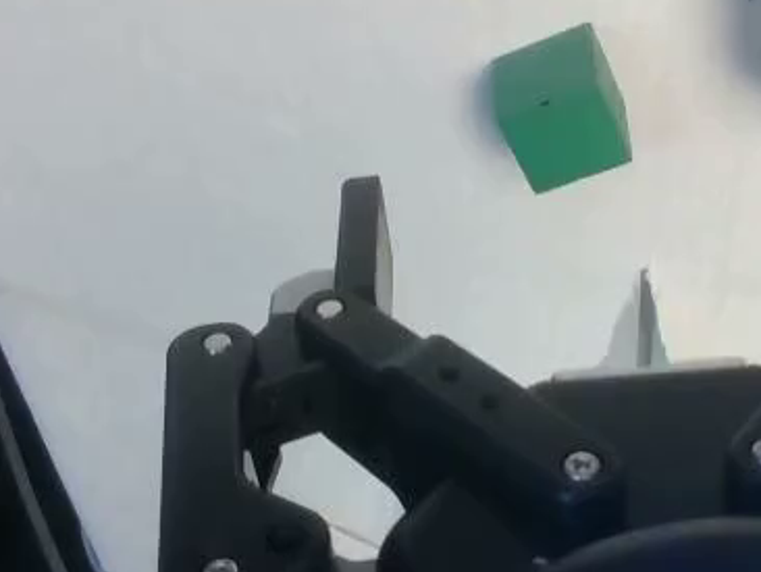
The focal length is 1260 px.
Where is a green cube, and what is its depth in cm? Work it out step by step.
Pixel: (560, 109)
Endpoints: (533, 44), (585, 178)
Size in the image = √((585 − 533)² + (178 − 44)²) = 144 px
True size ≈ 6.8 cm
Depth = focal length × true size ÷ size in the image = 1260 × 6.8 ÷ 144 = 59.5 cm
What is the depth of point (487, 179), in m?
0.66
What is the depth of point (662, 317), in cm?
72.8
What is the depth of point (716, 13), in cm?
58.9
